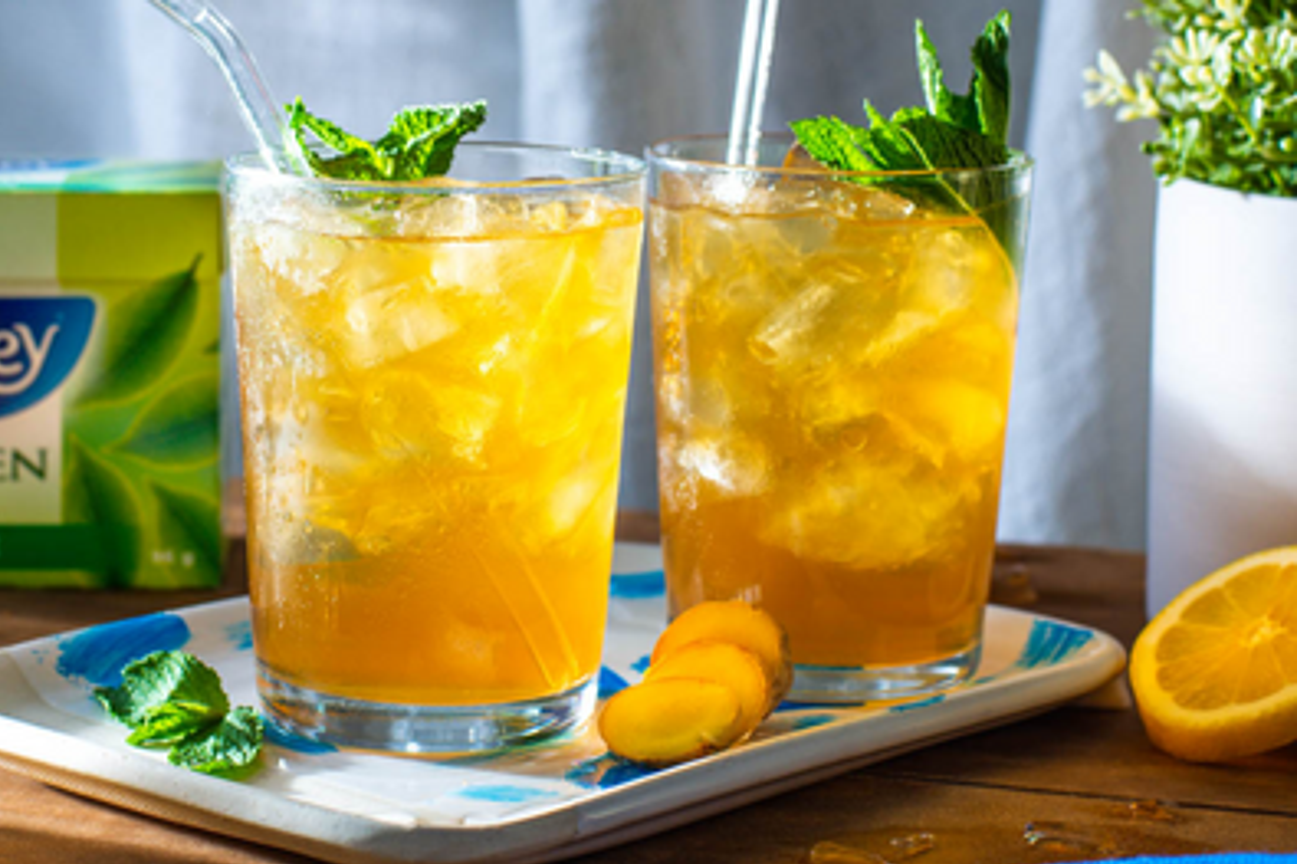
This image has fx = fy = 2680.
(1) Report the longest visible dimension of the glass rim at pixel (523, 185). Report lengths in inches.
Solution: 3.4 in.
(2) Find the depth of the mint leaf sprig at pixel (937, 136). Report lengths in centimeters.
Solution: 57.3 cm.
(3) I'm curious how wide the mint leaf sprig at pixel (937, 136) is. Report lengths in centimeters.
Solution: 4.2 cm.
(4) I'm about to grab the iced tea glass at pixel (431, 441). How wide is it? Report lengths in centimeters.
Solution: 7.5 cm.
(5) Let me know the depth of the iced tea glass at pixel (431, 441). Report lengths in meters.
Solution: 0.540 m.
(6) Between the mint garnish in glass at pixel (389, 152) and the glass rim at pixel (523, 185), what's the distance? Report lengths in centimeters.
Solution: 3.7 cm.
